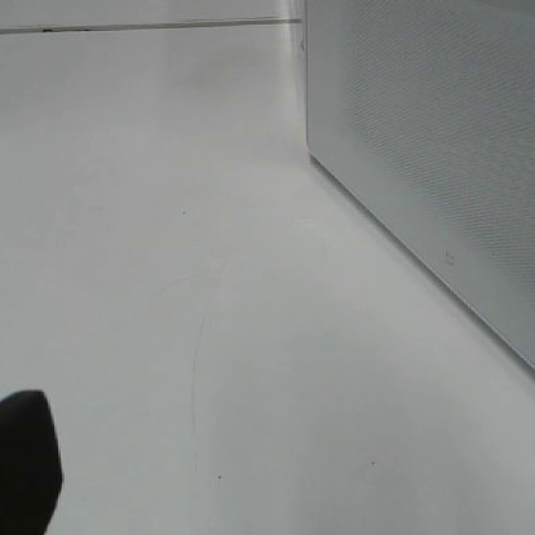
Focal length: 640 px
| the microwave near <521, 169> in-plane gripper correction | right: 11.4 cm, up: 0.8 cm |
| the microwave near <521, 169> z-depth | 33.9 cm |
